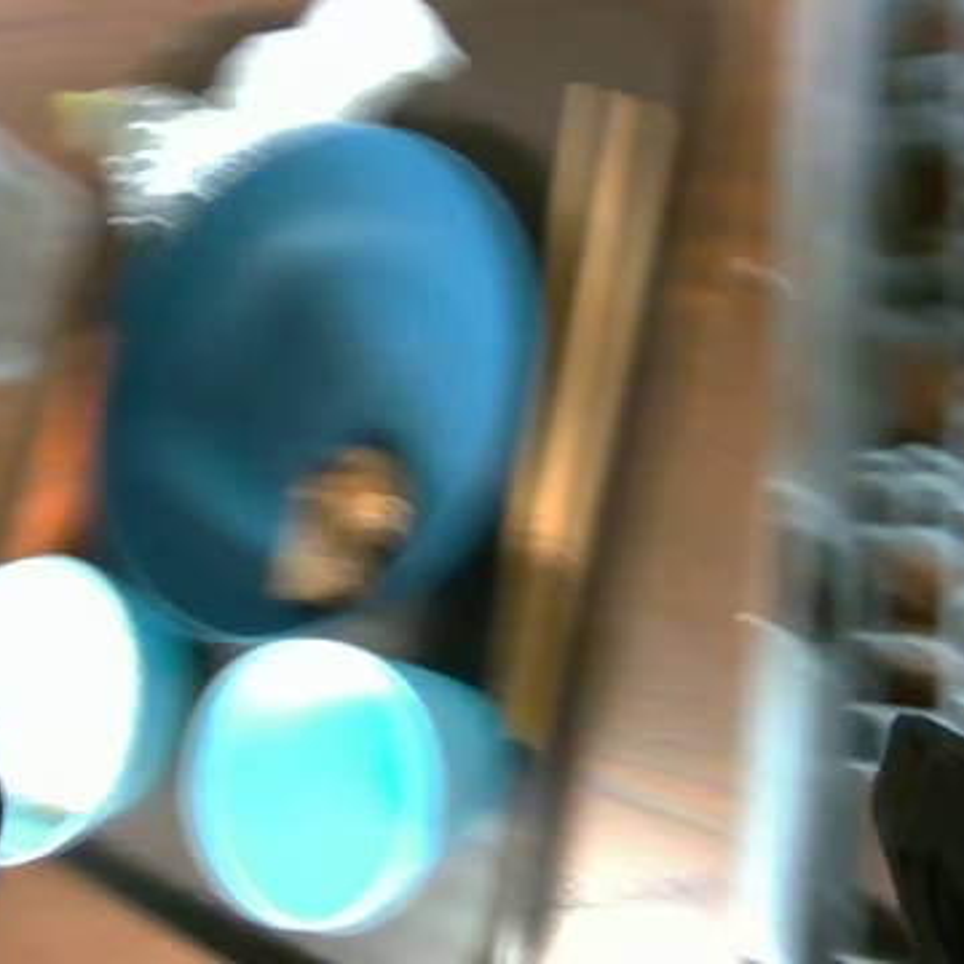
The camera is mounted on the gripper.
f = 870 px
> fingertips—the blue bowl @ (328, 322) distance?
About 12.1 inches
